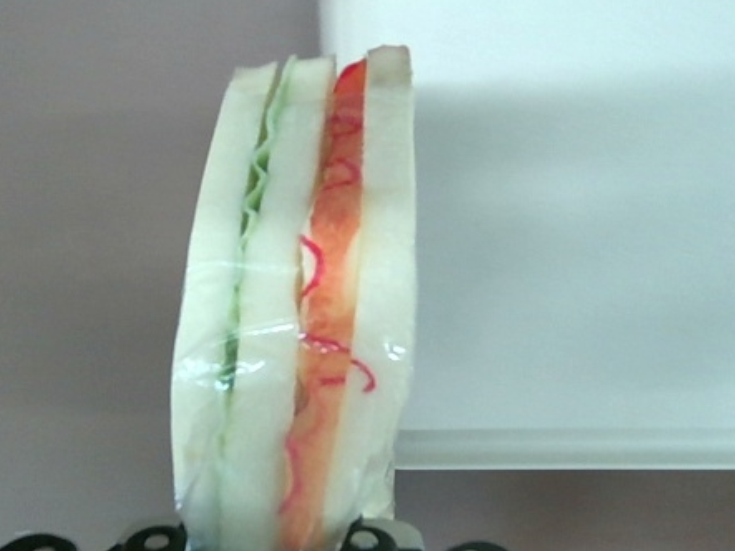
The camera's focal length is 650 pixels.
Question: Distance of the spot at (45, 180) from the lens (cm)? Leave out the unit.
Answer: 30.1

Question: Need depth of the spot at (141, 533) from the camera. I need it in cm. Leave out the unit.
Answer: 11.8

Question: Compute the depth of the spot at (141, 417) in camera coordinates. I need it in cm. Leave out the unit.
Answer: 35.4

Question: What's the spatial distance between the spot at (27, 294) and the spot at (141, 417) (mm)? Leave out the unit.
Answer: 90

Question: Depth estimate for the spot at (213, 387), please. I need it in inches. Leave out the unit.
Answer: 4.7

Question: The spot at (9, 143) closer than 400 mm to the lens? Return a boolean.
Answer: true

